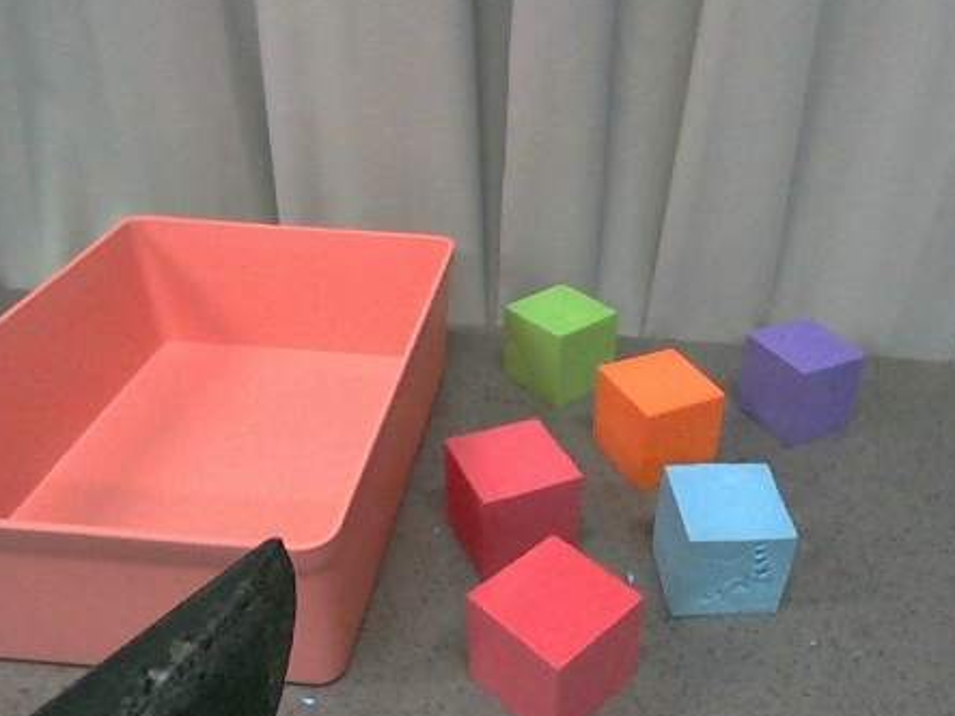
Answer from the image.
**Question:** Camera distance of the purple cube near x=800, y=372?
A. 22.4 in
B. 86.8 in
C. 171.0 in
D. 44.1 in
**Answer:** A

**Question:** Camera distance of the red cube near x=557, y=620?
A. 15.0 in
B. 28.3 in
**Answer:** A

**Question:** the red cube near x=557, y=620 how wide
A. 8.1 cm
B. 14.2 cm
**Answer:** A

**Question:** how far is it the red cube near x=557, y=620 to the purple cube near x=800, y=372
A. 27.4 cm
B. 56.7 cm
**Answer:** A

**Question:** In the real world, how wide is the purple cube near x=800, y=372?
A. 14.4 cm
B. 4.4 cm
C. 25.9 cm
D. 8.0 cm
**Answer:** D

